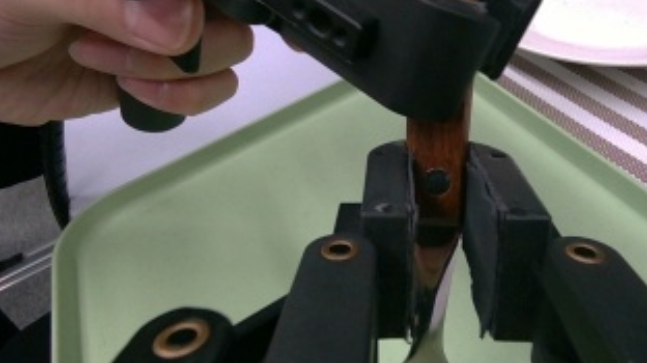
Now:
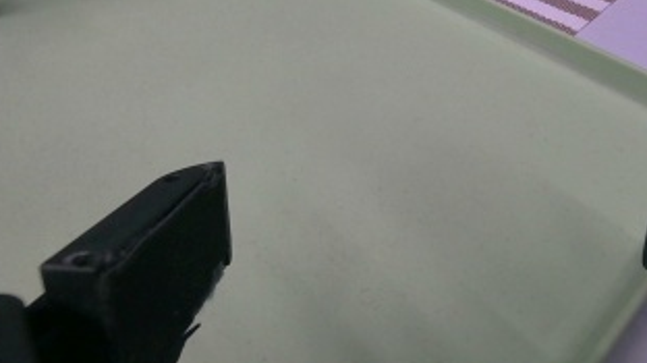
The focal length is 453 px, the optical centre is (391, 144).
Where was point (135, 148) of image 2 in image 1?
out of view
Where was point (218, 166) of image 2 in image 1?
on the gripper
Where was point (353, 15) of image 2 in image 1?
hidden
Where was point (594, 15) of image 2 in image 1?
out of view
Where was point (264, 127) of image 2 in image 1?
out of view
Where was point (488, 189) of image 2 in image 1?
out of view
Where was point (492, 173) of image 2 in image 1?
out of view
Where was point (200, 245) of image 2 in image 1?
on the gripper
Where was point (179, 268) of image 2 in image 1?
on the gripper
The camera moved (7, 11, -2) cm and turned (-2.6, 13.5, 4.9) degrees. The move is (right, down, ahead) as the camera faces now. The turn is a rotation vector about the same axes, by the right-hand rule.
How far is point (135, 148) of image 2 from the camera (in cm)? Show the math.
In image 1: out of view, so can't triangulate
Depth by eye ~ 18.4 cm
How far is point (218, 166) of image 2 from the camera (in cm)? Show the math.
In image 1: it moves with the camera, so can't triangulate
Depth by eye ~ 7.7 cm
